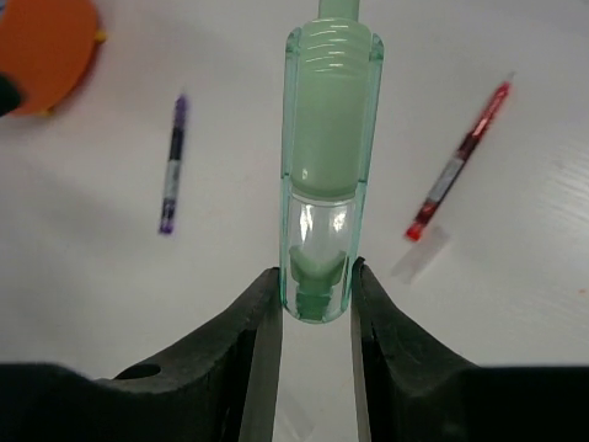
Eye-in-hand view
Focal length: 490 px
**Question:** Looking at this photo, what's the depth of pixel (268, 305)? Give it in mm. Format: JSON
**Answer:** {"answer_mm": 113}

**Question:** I'd like the distance from the camera to pixel (423, 325). Give it in mm. Format: JSON
**Answer:** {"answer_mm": 296}

**Question:** Taking depth into account, what's the distance between pixel (246, 104) and pixel (547, 267)? Give it in mm. Format: JSON
**Answer:** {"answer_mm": 244}

**Question:** Work out how far pixel (246, 104) is from the camera's viewpoint. Give it in mm. Format: JSON
**Answer:** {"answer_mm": 379}

**Question:** I need the actual distance from pixel (370, 46) to pixel (242, 65), not the on-screen one. Give it in mm. Format: JSON
**Answer:** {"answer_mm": 275}

**Question:** Pixel (54, 254) vs pixel (370, 46): is the first one farther from the camera? Format: JSON
**Answer:** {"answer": true}

**Question:** Pixel (547, 267) vs pixel (242, 65), which is nearer the lens? Format: JSON
**Answer:** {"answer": "pixel (547, 267)"}

